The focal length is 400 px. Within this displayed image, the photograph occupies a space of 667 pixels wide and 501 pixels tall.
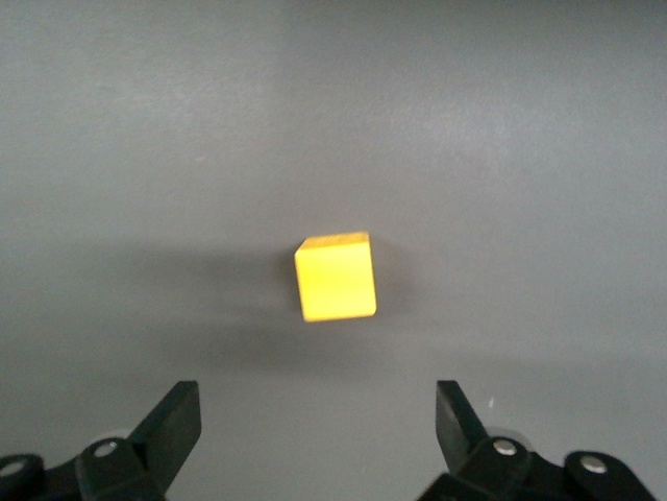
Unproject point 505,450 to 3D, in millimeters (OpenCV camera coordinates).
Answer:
(43, 50, 101)

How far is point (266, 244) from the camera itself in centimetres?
32.0

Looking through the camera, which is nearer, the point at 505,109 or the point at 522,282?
the point at 505,109

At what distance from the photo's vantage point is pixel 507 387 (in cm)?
33.2

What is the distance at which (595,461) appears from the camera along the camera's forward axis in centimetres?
9.5

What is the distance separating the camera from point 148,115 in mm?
307

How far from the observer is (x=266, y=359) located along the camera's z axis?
1.110 feet

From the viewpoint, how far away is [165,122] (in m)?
0.31

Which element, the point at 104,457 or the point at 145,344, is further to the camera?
the point at 145,344

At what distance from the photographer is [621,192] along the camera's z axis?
0.30 metres

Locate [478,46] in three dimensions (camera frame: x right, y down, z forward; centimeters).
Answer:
(10.2, -14.7, 28.7)

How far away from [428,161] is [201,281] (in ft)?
0.67

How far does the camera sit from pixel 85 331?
1.124 ft

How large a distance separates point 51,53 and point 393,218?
288 millimetres

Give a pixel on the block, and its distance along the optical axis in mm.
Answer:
(336,276), 267 mm

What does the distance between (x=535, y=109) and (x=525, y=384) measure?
217mm

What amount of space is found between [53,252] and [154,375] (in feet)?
0.43
